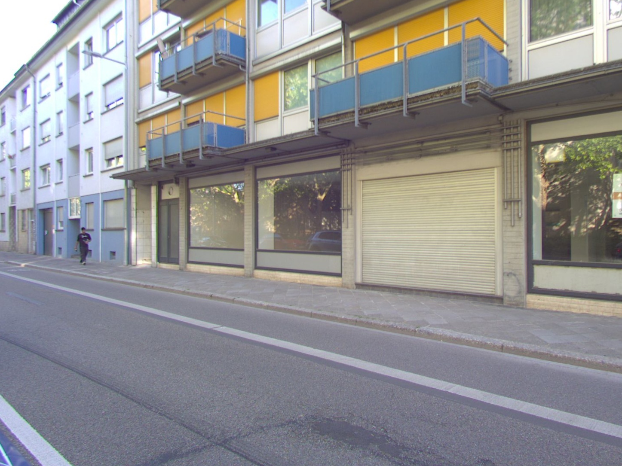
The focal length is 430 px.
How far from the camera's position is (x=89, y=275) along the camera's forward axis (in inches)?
658

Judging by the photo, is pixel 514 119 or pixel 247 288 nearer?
pixel 514 119

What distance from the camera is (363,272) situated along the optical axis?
10.3 m

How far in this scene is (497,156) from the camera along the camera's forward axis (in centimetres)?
801

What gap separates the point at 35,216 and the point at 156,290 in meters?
22.4

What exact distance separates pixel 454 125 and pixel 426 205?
1.69 metres

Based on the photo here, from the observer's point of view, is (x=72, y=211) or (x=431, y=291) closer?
(x=431, y=291)

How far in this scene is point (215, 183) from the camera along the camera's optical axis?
14.8 metres

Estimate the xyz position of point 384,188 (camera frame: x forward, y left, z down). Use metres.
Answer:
(9.84, -1.73, -1.00)

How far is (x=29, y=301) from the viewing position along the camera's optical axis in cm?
1045

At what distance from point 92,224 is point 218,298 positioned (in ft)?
51.2

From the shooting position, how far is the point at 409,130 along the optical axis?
925cm

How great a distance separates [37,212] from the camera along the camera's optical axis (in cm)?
2977

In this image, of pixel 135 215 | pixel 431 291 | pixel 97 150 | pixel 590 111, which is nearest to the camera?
pixel 590 111

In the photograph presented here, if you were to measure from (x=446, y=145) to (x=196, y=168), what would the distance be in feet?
30.3

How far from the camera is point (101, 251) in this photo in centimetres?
2160

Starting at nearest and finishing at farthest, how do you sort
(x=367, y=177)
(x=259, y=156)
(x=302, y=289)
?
(x=367, y=177) → (x=302, y=289) → (x=259, y=156)

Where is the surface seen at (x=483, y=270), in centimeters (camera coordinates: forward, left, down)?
(827, -340, 72)

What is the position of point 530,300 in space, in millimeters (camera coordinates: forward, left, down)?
(7597, -3992, 1188)

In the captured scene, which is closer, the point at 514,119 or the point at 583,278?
the point at 583,278

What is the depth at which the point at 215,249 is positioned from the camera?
14769mm

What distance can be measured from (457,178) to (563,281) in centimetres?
272

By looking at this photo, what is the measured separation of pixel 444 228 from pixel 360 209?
2.28 metres
